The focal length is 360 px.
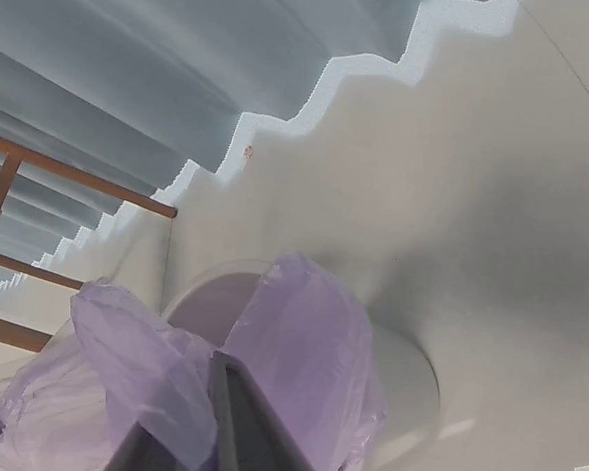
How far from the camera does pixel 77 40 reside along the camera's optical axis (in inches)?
16.91

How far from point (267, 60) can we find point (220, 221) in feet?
1.011

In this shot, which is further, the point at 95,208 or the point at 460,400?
the point at 95,208

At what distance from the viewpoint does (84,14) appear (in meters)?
0.418

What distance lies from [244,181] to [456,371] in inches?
18.44

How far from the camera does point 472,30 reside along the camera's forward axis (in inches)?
17.50

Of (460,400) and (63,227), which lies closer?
(460,400)

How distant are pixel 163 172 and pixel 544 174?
715 millimetres

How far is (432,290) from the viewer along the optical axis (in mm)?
417

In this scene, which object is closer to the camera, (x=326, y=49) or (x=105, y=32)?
(x=105, y=32)

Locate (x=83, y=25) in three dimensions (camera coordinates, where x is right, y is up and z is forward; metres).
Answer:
(-0.313, 0.319, 0.425)

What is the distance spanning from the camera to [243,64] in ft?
1.683

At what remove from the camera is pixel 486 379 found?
0.355 metres

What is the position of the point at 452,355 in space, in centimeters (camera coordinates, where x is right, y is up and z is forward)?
(17.3, -13.1, 38.4)

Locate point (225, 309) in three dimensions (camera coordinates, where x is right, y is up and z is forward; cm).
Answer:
(-6.3, -7.1, 33.7)

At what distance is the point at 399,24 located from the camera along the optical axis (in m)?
0.472

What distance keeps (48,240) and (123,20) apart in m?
1.011

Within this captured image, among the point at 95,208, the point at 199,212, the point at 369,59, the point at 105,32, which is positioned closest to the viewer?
the point at 105,32

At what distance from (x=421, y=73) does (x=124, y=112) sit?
0.475m

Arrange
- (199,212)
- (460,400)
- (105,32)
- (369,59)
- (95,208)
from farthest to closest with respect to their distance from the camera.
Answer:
(95,208), (199,212), (369,59), (105,32), (460,400)

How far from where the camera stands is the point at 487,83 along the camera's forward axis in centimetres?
42.0

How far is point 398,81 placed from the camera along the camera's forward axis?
20.11 inches

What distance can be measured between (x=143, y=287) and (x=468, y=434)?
0.663 meters
